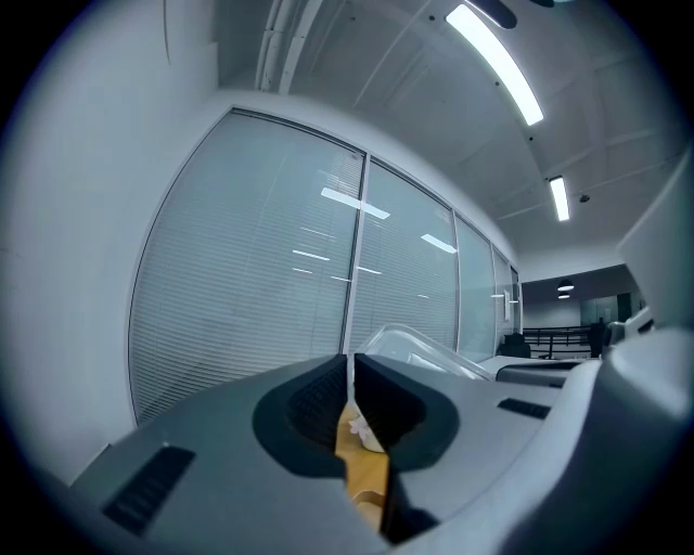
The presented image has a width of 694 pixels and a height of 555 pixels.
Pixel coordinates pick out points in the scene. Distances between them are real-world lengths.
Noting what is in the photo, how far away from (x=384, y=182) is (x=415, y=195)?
13.57 inches

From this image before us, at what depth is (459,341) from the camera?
1.265m

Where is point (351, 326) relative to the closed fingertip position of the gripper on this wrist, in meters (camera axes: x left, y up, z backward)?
(-0.011, -0.214, -0.749)

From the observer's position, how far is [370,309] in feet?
3.026

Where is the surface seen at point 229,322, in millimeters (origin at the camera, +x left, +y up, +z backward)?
(516, -197, -608)

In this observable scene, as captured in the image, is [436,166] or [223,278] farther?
[436,166]

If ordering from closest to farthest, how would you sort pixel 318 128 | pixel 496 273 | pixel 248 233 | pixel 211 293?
pixel 211 293 → pixel 248 233 → pixel 318 128 → pixel 496 273

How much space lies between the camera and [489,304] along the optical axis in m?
1.688

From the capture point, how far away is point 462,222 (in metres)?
1.611

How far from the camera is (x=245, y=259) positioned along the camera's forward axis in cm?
67.2

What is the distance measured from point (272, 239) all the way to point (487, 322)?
236.2 centimetres

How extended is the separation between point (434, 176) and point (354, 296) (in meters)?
1.606

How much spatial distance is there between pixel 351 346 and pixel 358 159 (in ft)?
4.113

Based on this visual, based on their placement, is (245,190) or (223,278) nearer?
(223,278)

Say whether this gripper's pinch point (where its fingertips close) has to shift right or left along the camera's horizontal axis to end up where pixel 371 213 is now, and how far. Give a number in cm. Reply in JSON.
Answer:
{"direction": "right", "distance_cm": 14.2}

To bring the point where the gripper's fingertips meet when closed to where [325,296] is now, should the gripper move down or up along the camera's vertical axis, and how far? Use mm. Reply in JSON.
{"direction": "down", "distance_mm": 44}

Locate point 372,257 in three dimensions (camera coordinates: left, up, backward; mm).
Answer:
(-145, 120, -975)

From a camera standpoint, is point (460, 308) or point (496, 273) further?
point (496, 273)

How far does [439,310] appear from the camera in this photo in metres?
1.194

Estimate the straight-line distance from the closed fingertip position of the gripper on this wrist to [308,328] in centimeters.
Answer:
70.4

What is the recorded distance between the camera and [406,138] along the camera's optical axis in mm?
1390

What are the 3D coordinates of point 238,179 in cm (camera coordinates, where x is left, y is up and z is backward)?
(57.5, 51.2, -68.5)

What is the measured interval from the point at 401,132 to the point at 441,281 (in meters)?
1.606

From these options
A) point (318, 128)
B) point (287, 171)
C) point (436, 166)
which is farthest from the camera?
point (436, 166)

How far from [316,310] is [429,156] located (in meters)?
2.064

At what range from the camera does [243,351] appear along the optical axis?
0.614m

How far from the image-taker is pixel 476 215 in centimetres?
187.4
